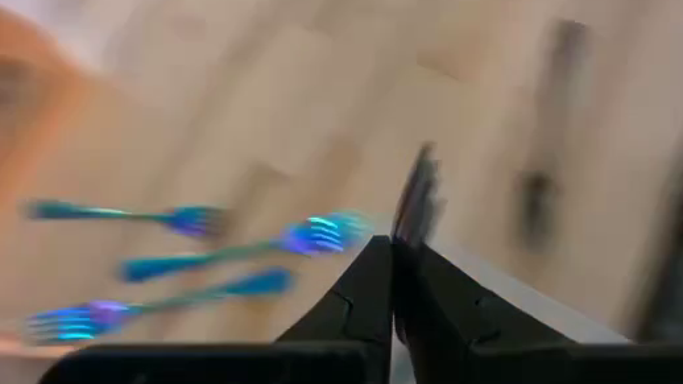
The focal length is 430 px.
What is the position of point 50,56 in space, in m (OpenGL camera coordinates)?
(-0.282, 0.132, -0.417)

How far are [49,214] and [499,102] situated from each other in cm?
40.0

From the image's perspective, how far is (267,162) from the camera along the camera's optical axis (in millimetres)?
367

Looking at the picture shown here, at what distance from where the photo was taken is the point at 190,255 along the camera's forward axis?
356 mm

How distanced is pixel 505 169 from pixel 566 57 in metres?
0.12

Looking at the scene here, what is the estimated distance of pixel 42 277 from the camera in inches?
14.43

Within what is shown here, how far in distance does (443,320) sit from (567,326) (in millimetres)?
297

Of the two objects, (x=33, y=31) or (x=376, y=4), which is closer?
(x=376, y=4)

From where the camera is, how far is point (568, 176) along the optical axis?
335 mm

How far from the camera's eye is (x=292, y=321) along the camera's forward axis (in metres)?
0.34

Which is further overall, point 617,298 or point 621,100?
point 621,100

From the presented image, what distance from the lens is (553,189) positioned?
0.33 meters

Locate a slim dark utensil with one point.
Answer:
(418, 207)

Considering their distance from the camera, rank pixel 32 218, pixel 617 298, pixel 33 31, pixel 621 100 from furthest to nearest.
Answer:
pixel 33 31 > pixel 32 218 > pixel 621 100 > pixel 617 298

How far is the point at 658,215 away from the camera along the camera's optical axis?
32.0cm

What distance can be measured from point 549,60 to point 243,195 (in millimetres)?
288

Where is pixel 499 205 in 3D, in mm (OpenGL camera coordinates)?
(126, -10, -336)

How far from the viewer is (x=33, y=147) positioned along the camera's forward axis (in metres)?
0.40
